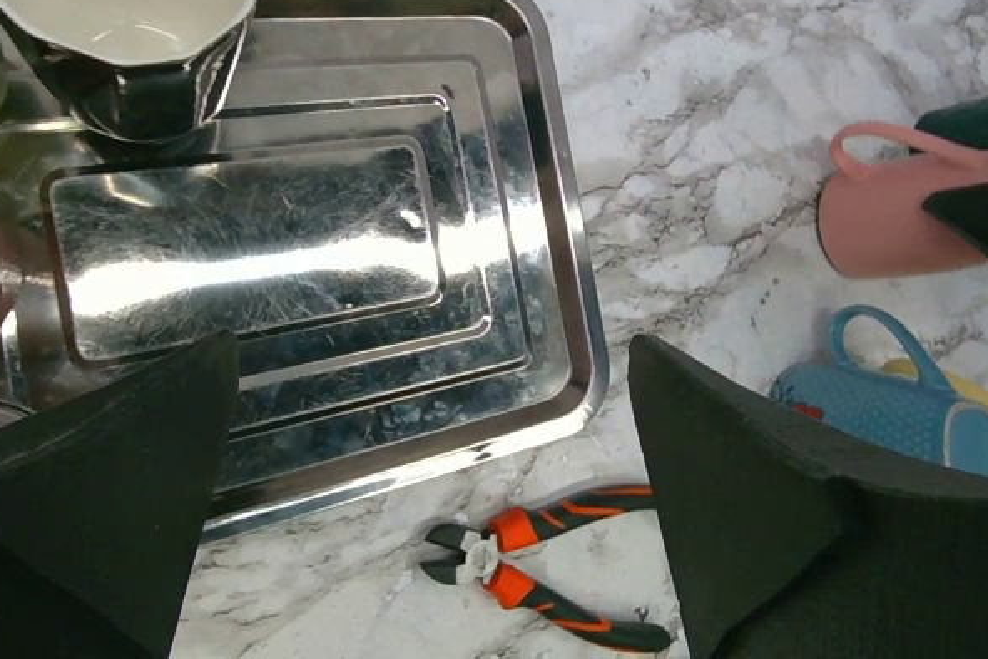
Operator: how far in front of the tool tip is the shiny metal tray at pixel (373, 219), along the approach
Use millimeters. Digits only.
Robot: 153
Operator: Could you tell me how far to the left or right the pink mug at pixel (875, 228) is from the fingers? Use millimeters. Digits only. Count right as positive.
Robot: +277
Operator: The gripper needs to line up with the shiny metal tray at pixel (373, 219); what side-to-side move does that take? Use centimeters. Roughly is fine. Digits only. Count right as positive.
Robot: -4
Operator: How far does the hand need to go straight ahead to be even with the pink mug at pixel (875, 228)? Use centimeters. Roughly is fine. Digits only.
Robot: 21
